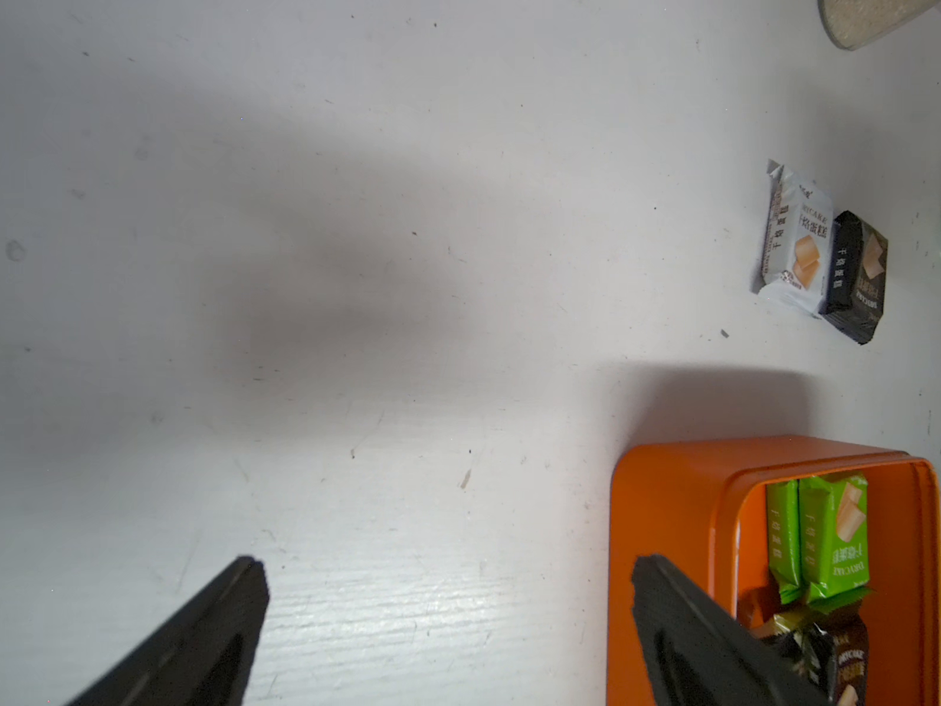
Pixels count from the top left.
### How far are the tips of the gripper jaws from the green packet at <833, 497>? [mm] Number only.
257

### what in-plane offset gets the end effector aligned with the white packet at <798, 232> in the wrist cam view
[mm]
right: 220 / up: 35

### What lateral and vertical jog brings the TCP onto the line toward the black packet at <857, 274>? [mm]
right: 286 / up: 5

### If the hand keeps moving straight where it points, how far until the fingertips are level with the black packet at <857, 274>? [mm] Number only.
209

### If the end effector travels 300 mm straight along where it's pointed, does it stop short of the white packet at <798, 232>? (yes/no)
no

